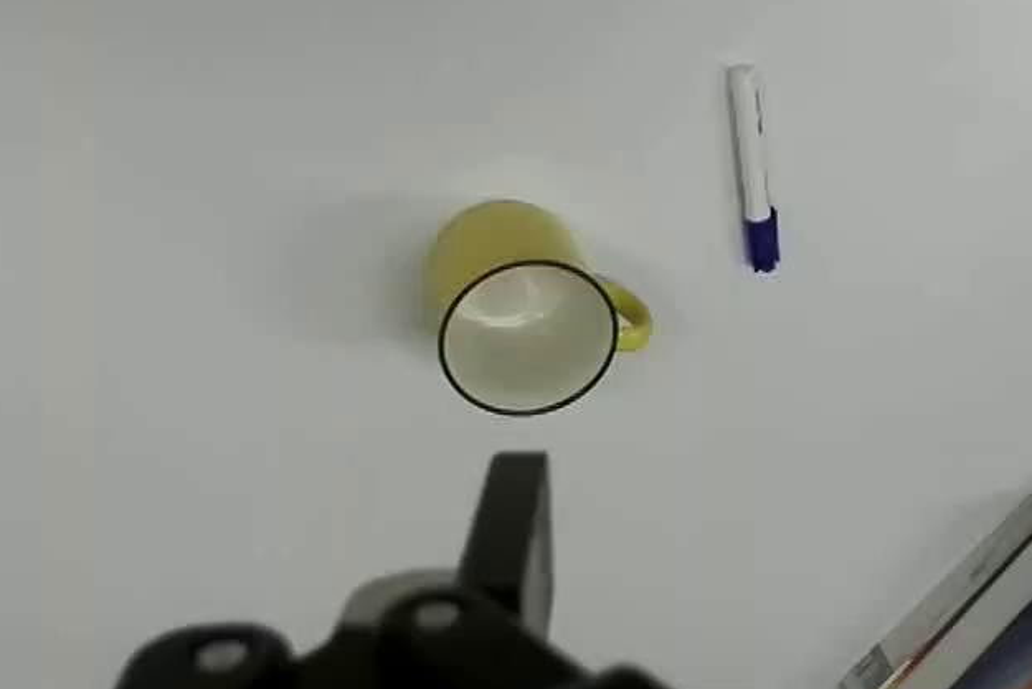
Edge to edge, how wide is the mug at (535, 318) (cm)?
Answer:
~12.0 centimeters
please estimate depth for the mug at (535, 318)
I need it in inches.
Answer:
~28.4 inches
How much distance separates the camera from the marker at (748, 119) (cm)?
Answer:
~69.7 centimeters
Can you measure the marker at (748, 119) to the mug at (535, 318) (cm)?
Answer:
~17.0 centimeters
